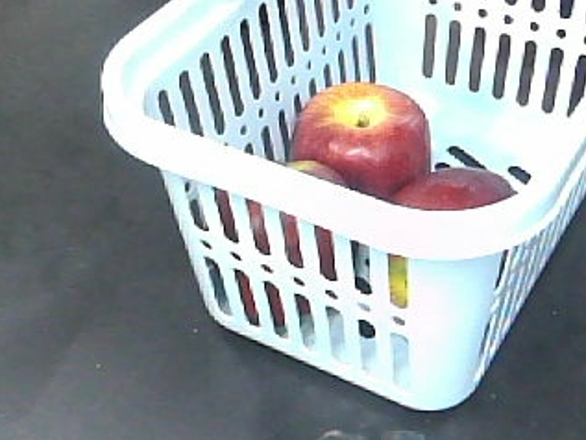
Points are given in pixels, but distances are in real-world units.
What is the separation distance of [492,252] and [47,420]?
0.24m

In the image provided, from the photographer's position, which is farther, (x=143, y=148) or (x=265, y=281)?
(x=265, y=281)

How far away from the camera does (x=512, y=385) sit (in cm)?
43.3

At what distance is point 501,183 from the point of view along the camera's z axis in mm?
441

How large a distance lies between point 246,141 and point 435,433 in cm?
17.6

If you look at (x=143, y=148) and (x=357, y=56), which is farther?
(x=357, y=56)

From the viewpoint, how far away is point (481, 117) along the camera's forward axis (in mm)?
572

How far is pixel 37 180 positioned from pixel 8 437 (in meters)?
0.19

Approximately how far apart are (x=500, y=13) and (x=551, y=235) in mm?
157

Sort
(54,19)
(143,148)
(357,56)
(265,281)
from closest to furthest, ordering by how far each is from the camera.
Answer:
(143,148), (265,281), (357,56), (54,19)

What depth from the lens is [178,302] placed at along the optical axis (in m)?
0.49

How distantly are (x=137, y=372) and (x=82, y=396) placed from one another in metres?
0.03

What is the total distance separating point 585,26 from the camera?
50.5 cm

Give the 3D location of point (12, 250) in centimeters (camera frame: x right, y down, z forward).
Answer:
(-15.6, 1.8, 53.3)

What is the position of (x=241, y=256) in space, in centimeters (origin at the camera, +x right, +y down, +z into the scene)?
(-2.2, 1.7, 40.9)

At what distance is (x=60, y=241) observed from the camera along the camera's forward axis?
535mm

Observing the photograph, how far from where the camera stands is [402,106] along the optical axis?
486 mm

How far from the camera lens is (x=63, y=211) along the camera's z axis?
1.815 ft

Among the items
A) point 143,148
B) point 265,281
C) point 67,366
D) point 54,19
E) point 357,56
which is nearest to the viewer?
point 143,148

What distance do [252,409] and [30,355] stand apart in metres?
0.12

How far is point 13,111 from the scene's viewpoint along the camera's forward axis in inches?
24.75

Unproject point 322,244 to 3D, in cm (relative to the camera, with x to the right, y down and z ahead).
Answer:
(1.3, 1.1, 39.0)
